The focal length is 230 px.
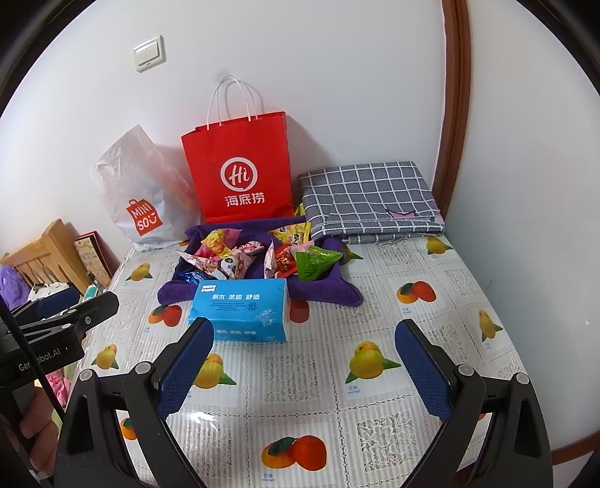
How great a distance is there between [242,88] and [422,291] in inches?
23.63

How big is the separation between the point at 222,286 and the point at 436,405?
351 mm

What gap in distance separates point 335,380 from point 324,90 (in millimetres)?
601

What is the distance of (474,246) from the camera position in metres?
0.541

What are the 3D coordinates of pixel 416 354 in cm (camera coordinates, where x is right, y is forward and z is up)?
(4.9, 8.6, -4.3)

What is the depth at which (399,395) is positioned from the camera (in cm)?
26.3

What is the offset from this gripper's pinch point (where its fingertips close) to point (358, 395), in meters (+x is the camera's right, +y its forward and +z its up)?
(0.073, 0.143, -0.156)

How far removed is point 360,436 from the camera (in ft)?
0.743

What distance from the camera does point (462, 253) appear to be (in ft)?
1.975

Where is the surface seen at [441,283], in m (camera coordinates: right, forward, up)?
(0.276, 0.407, -0.055)

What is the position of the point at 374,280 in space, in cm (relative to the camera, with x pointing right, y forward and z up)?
(13.4, 43.2, -4.7)

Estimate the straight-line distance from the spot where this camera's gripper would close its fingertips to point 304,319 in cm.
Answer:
25.8

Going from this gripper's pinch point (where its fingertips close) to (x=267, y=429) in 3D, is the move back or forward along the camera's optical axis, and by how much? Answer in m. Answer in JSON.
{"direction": "forward", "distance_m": 0.113}

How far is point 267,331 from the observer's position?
0.327m

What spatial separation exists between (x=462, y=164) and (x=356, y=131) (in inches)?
13.13

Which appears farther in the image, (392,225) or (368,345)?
(392,225)

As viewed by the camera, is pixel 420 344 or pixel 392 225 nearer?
pixel 420 344

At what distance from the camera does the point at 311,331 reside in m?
0.360

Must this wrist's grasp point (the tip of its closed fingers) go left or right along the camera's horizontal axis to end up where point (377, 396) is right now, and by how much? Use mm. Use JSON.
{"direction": "right", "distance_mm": 100}

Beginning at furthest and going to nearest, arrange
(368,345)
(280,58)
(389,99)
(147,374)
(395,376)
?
(389,99) > (280,58) > (368,345) > (395,376) > (147,374)

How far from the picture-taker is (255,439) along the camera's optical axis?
231 mm

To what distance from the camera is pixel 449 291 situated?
0.389m

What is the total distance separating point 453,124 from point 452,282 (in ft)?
1.453

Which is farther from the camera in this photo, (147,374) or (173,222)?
(173,222)

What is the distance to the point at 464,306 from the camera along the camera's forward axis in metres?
0.354

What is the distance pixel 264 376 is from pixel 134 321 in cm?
30.6

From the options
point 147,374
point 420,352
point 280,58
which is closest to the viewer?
point 147,374
